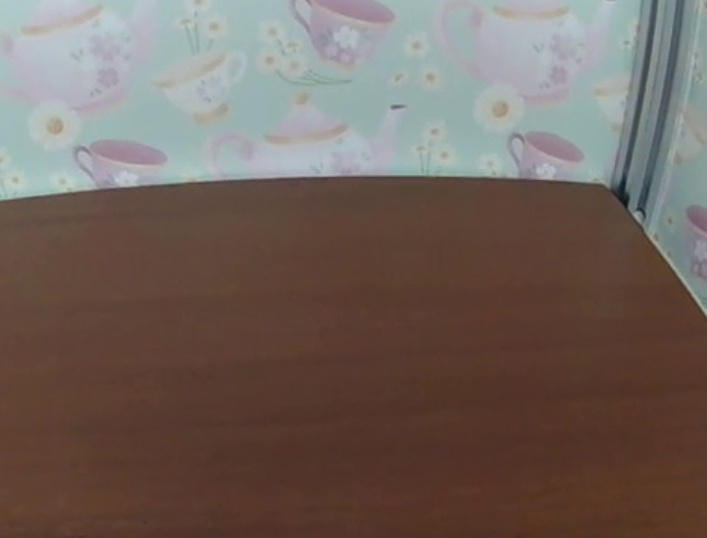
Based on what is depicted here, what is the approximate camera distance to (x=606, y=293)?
33.0 cm

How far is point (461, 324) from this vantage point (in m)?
0.302

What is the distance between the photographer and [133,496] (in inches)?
8.28

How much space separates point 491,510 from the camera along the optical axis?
0.219m

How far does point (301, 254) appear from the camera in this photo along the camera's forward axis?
338 millimetres

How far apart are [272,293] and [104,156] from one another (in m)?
0.198

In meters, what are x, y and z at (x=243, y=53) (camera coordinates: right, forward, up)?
(-0.069, 0.402, 0.144)

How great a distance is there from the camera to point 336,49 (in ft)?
1.345

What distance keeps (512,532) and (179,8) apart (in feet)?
1.165

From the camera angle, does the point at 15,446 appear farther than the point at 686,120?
No

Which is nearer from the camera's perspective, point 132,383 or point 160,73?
point 132,383

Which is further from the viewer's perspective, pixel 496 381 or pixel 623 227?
pixel 623 227

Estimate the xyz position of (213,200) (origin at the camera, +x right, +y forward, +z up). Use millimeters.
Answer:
(-84, 381, 42)

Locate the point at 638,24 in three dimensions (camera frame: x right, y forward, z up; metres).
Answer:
(0.222, 0.419, 0.189)

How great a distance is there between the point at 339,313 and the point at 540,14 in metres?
0.271

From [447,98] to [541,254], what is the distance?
0.144 meters

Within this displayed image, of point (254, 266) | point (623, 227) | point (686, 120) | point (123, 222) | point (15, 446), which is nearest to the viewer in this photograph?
point (15, 446)

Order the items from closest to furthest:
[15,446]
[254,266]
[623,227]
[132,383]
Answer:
1. [15,446]
2. [132,383]
3. [254,266]
4. [623,227]

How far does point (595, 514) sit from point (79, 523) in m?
0.193

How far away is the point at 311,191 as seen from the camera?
0.394 m

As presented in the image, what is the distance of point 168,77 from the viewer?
0.402 metres

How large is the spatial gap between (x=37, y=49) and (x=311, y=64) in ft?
0.615

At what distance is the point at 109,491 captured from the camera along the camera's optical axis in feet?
0.693
